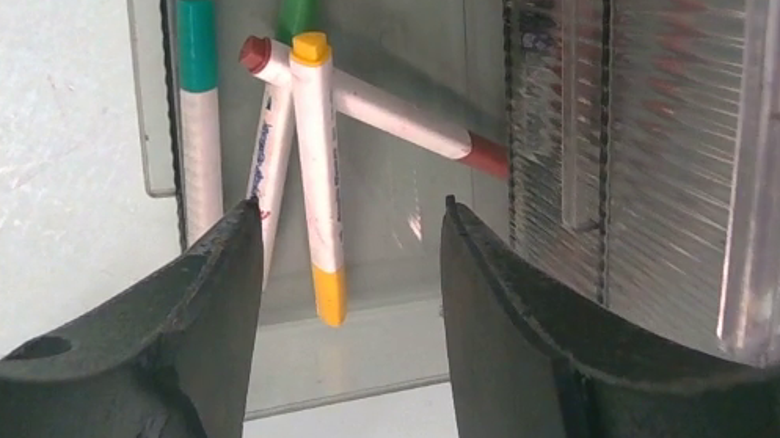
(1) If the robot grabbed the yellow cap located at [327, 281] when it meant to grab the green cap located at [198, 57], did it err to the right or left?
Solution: Right.
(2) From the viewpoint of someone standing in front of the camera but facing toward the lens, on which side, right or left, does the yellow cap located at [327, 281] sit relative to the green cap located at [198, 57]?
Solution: Left.
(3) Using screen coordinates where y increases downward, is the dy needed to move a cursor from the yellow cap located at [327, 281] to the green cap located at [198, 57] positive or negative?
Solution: Negative.
